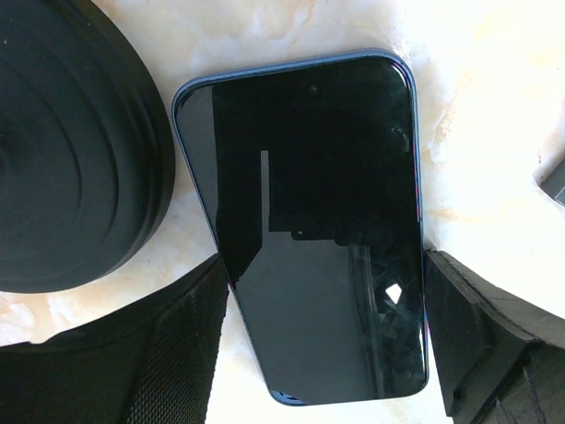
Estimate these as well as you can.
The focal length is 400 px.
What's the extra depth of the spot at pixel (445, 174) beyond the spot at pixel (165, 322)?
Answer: 39 millimetres
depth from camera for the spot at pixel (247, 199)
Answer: 132 millimetres
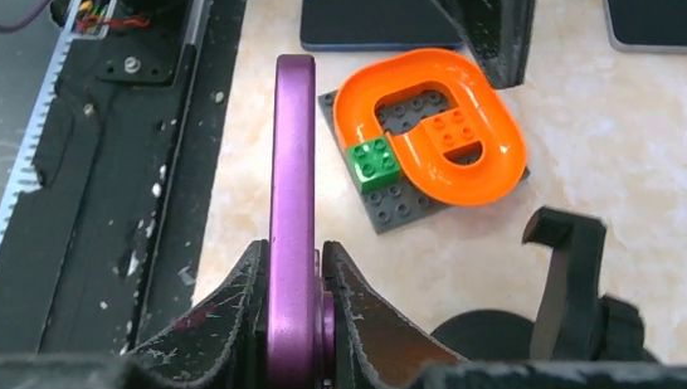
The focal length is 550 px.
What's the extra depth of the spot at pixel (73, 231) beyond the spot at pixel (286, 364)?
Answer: 326 millimetres
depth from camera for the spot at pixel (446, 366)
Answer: 34 millimetres
